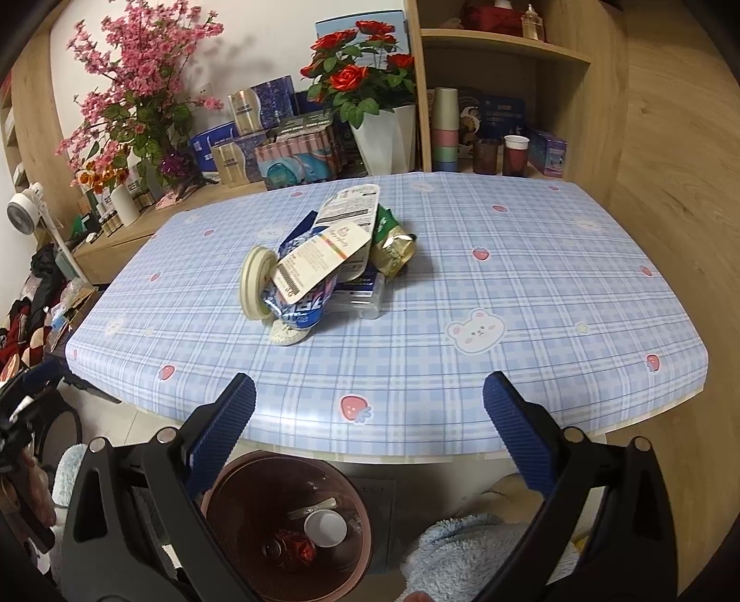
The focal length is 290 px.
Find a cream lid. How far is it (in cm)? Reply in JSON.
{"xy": [253, 290], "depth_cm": 28.8}
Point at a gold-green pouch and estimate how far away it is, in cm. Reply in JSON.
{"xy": [393, 243], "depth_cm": 33.3}
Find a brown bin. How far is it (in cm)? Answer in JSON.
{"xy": [287, 523], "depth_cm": 43.6}
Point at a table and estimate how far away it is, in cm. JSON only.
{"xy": [532, 287], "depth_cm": 32.8}
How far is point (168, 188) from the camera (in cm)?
102.7
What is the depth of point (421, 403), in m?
0.24
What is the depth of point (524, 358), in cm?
26.0
